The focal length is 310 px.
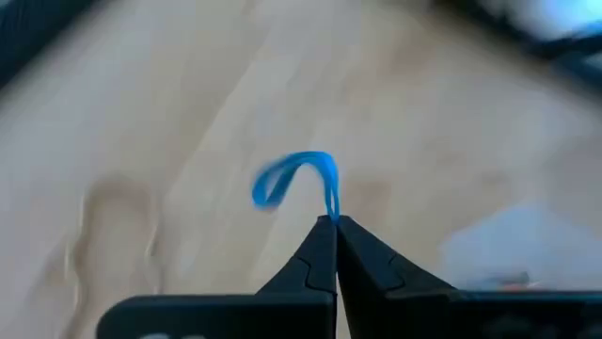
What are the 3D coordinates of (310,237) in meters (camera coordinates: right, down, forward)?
(0.002, 0.018, 0.086)

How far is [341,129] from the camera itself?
299 millimetres

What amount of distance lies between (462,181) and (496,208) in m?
0.044

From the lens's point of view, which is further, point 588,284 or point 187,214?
point 588,284

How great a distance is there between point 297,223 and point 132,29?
0.238m

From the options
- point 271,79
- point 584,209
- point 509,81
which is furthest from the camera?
point 509,81

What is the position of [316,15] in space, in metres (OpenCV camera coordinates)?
(0.014, -0.176, 0.339)

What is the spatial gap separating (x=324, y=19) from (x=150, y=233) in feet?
0.920

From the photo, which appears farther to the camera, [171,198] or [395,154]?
[395,154]

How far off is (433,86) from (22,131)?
38.8cm

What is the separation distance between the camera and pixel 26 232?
0.706 ft

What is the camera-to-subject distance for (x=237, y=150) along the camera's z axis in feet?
0.884

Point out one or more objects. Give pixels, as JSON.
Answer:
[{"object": "blue rubber band", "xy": [327, 163]}]

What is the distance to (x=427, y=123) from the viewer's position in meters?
0.325

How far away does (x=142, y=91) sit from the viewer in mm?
267

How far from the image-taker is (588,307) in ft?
0.113

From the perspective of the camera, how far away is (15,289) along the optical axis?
204mm

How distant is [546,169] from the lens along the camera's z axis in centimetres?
34.3
